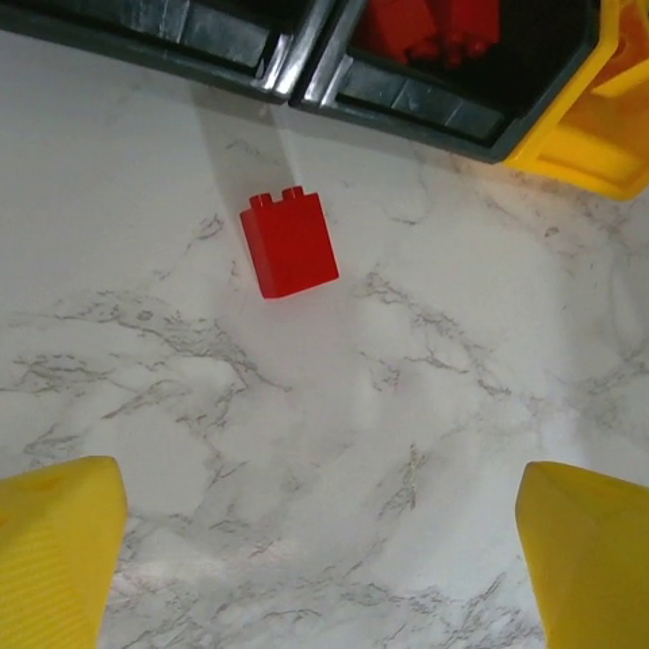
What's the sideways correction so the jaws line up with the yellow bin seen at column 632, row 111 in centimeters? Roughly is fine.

right by 19cm

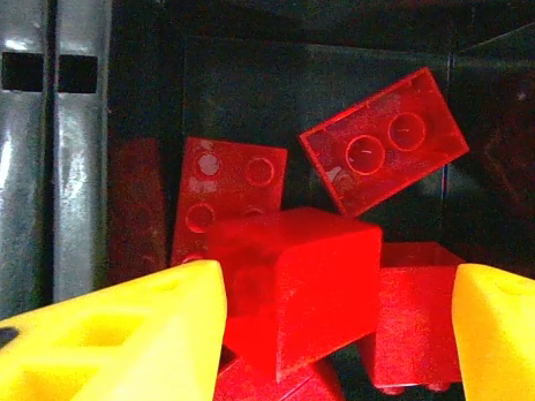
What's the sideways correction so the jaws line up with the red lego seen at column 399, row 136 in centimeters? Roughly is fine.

right by 2cm

